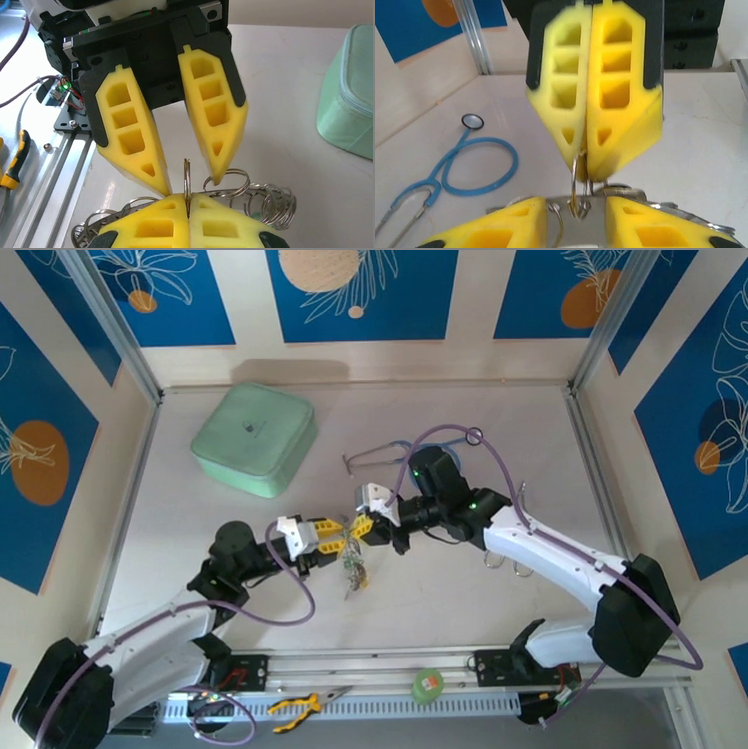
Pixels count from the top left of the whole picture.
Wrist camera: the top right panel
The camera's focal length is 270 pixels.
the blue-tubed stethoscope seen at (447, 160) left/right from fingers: 221 mm to the left.
